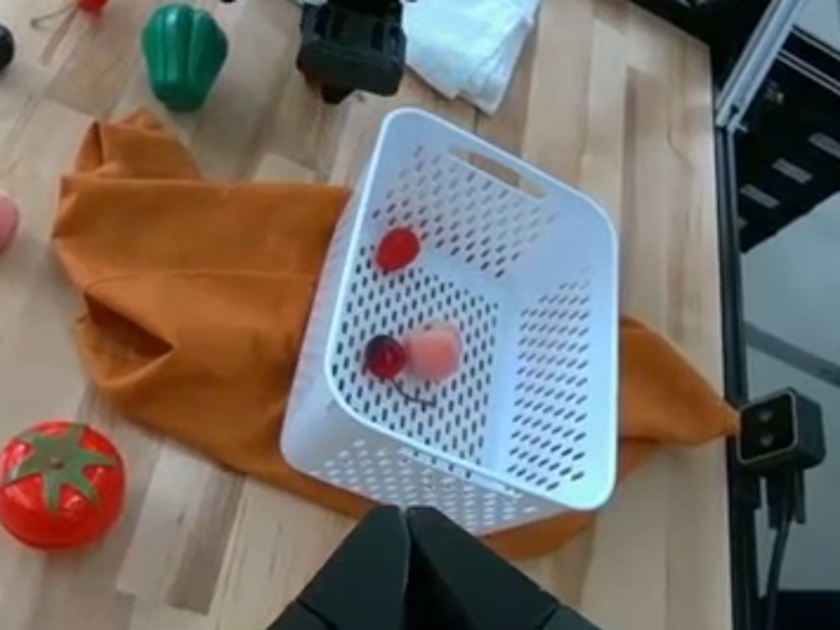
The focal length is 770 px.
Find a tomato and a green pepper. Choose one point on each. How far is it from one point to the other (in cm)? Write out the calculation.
Tomato: at (62, 475), depth ≈ 30.8 cm
Green pepper: at (182, 36), depth ≈ 43.1 cm
Offset in the image plane ≈ 23.9 cm
Depth offset = 43.1 - 30.8 = 12.3 cm
Distance = sqrt(offset in the image plane^2 + depth offset^2) = sqrt(23.9^2 + 12.3^2) = 26.9 cm
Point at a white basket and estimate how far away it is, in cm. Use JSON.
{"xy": [539, 416], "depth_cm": 42.3}
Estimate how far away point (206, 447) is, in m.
0.38
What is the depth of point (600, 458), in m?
0.36
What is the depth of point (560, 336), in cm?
43.7
